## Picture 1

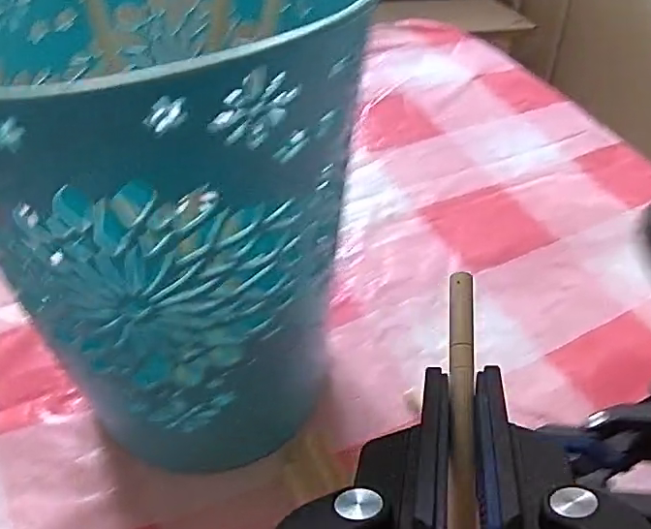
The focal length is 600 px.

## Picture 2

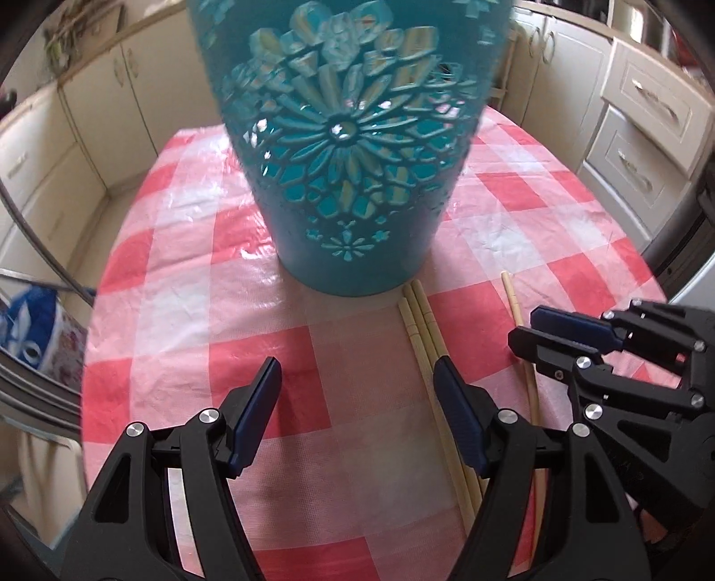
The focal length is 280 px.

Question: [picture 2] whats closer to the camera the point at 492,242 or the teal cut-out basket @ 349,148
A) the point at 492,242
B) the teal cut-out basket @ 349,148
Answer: B) the teal cut-out basket @ 349,148

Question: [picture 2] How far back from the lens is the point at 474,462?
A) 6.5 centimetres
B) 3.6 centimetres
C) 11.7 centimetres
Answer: A) 6.5 centimetres

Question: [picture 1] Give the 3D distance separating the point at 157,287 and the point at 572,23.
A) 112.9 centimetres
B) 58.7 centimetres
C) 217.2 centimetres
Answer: A) 112.9 centimetres

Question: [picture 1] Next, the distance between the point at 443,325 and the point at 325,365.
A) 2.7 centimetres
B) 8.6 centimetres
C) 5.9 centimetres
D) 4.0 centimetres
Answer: C) 5.9 centimetres

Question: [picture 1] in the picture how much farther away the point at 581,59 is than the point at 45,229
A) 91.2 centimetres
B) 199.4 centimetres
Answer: A) 91.2 centimetres

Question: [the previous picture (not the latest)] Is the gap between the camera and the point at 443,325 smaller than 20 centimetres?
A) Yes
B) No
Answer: B) No

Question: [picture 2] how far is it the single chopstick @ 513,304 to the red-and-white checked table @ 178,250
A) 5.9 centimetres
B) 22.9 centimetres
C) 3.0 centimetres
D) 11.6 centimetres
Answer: B) 22.9 centimetres

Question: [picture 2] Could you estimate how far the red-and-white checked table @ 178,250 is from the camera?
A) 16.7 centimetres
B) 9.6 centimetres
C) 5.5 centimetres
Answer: A) 16.7 centimetres

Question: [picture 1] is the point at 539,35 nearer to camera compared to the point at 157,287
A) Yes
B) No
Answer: B) No

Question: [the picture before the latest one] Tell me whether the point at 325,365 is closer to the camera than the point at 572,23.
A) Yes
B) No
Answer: A) Yes

